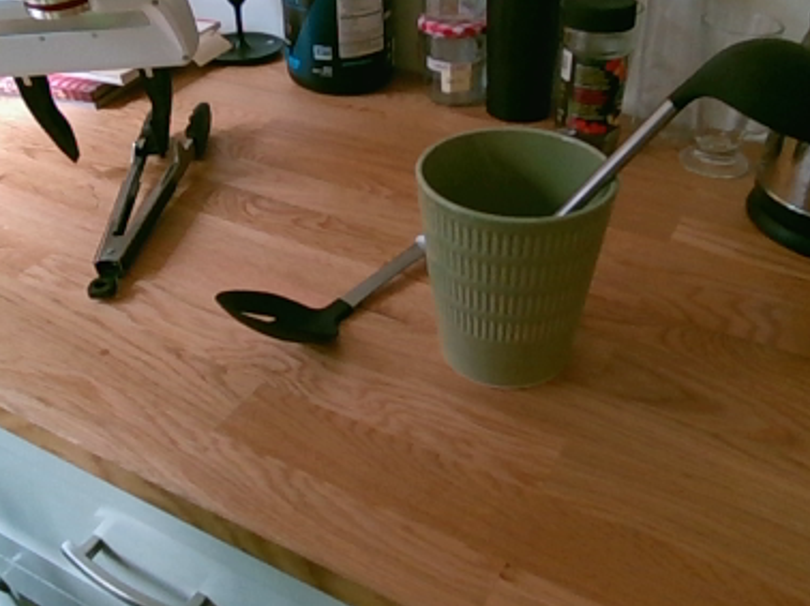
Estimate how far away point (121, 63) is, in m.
0.72
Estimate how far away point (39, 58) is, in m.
0.71
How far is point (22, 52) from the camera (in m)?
0.71
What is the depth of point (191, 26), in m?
0.72
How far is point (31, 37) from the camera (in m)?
0.70
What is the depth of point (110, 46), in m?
0.71
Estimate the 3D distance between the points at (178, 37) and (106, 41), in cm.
6.3
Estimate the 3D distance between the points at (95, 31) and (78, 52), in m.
0.03
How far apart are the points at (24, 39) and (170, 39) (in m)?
0.12
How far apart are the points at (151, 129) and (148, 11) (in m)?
0.12
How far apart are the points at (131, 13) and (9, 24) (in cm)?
10.4
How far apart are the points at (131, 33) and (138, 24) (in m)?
0.009
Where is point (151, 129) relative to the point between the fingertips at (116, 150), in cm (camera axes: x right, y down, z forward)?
4.2, -1.7, -2.9
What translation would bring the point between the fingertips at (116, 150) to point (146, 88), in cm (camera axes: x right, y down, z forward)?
4.6, -5.0, -5.6
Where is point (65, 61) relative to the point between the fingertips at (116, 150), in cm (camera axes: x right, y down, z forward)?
-1.5, -7.0, -8.1
